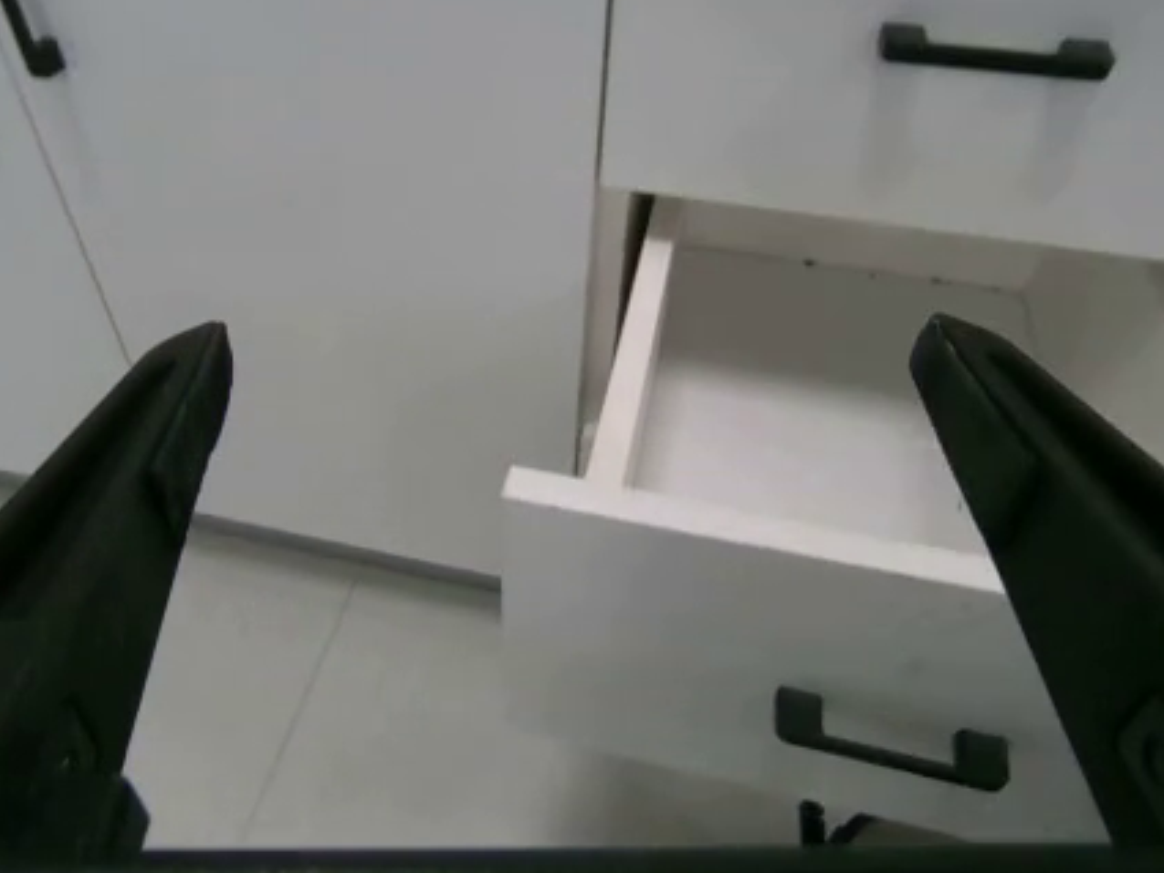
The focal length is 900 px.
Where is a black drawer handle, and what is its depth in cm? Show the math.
Position in the image: (1080, 61)
Endpoints: (879, 41), (1113, 62)
Size in pixels = sqrt((1113 - 879)**2 + (62 - 41)**2) = 235 px
Real size ~ 10.6 cm
Distance = focal length * real size / size in pixels = 900 * 10.6 / 235 = 40.6 cm
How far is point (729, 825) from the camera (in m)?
0.789
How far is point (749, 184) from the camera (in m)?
0.514
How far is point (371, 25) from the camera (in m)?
0.504
